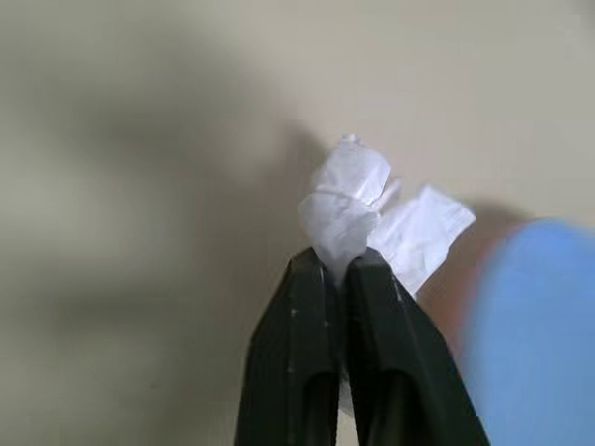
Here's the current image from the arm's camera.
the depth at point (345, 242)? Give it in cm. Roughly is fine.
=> 8
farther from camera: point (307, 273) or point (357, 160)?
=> point (357, 160)
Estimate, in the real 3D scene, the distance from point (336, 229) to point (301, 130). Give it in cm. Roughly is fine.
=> 7
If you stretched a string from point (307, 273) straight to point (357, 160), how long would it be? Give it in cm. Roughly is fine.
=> 4
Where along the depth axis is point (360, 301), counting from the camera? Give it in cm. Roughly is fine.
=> 7
